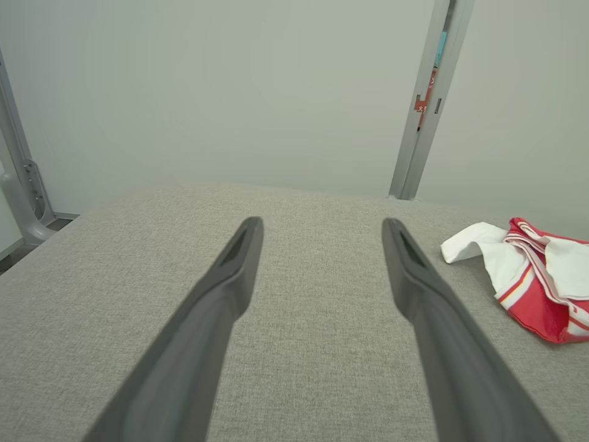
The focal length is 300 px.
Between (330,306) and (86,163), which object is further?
(86,163)

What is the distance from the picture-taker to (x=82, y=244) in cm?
33.5

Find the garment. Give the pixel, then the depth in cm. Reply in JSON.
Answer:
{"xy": [565, 289], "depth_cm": 27.1}

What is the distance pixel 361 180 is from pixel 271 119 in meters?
0.275

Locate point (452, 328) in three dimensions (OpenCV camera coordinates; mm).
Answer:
(35, 24, 64)

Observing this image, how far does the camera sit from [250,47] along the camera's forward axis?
2.101ft

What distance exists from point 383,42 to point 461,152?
0.328m

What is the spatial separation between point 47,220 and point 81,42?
50.4 cm

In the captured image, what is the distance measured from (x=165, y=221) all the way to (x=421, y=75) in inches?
24.04

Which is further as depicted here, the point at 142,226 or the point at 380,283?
the point at 142,226

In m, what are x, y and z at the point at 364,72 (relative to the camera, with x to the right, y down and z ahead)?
(0.155, -0.332, 0.646)

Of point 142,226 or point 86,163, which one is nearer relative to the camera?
point 142,226

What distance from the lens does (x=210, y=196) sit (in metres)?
0.433

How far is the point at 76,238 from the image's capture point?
34.8 centimetres

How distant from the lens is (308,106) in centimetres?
69.2

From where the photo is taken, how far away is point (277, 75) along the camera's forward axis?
2.176ft

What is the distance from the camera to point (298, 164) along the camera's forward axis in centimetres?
76.6

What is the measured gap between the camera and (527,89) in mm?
632
